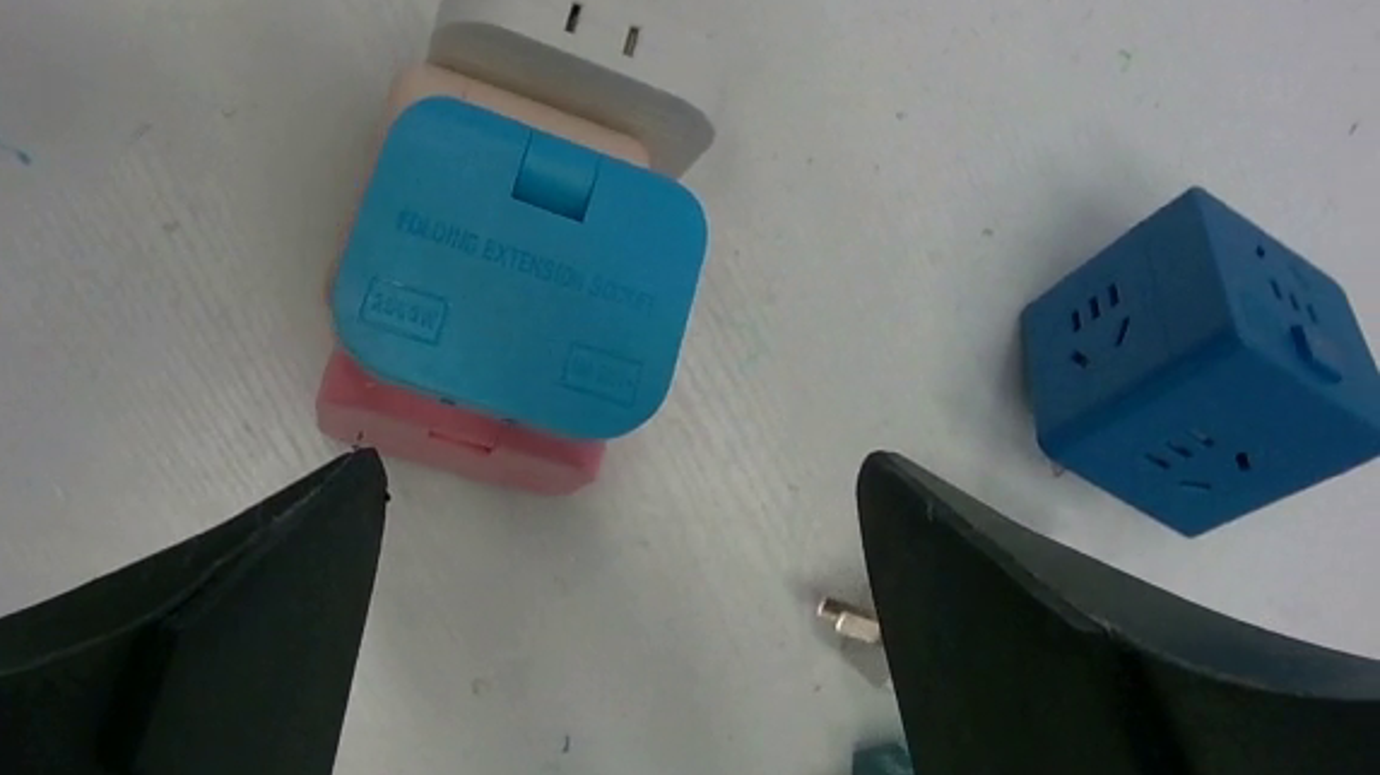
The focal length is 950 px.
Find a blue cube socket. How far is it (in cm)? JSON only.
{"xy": [1200, 359], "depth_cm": 21.5}
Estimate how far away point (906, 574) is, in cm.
12.2
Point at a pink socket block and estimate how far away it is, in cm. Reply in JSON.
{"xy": [453, 448], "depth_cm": 22.2}
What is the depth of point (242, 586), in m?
0.094
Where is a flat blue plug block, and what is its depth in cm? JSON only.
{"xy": [521, 290], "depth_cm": 17.2}
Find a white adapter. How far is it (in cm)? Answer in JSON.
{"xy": [574, 34], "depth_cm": 18.8}
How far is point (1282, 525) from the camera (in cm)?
31.3
